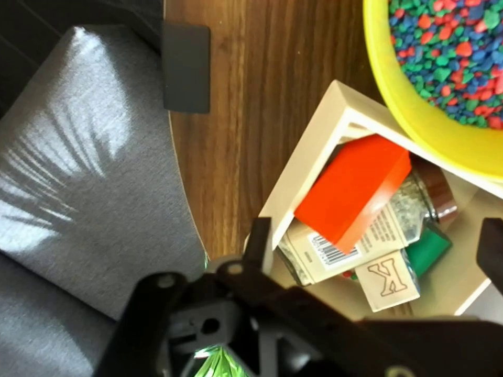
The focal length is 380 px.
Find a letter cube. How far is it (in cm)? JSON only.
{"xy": [387, 283], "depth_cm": 23.0}
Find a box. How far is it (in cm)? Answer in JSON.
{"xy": [310, 148], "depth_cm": 21.3}
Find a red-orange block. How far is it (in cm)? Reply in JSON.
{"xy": [354, 188], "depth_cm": 19.1}
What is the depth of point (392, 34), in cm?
18.9
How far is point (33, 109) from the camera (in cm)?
88.4
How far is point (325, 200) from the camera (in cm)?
19.3
